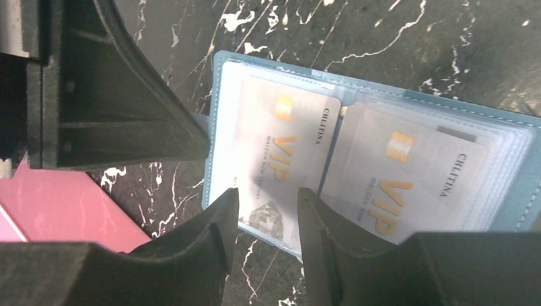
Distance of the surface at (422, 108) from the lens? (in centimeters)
11.5 centimeters
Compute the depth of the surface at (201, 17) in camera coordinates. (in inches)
6.8 inches
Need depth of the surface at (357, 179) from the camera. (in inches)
5.1 inches
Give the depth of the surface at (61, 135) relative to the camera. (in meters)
0.127 meters
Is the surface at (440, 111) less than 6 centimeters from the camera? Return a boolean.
False
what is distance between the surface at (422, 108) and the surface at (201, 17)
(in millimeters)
132 millimeters
